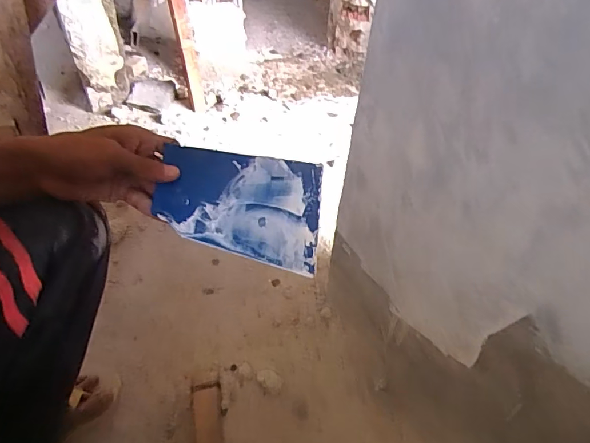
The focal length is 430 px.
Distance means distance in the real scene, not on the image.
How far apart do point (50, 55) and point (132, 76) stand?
0.267 meters

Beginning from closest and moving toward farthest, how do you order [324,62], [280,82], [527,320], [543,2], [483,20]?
1. [543,2]
2. [483,20]
3. [527,320]
4. [280,82]
5. [324,62]

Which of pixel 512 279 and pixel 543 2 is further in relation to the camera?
pixel 512 279

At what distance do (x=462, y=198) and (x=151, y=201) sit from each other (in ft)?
0.933

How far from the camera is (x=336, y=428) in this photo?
61.6cm

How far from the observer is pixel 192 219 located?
368mm

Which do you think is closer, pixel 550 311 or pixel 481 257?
pixel 550 311

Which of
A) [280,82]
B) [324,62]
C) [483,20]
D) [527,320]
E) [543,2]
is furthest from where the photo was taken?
[324,62]

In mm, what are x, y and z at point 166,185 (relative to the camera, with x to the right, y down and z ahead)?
(-113, -32, 374)

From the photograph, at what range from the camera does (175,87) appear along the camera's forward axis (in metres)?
1.276

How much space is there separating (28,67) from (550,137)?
599 mm

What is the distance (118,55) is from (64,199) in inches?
34.28

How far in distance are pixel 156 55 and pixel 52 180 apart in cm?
125.6

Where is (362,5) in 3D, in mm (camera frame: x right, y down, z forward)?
(215, -684, 1351)

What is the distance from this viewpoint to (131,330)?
702 millimetres

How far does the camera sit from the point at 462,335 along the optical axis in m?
0.460

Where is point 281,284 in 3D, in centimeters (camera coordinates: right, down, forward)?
(-2.5, 11.5, 78.4)

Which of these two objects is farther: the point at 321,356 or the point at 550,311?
the point at 321,356

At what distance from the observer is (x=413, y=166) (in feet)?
1.472

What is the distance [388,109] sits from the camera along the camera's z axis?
1.489 ft

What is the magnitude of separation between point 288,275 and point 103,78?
751 mm

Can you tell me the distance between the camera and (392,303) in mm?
574

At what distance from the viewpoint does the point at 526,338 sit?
387 millimetres
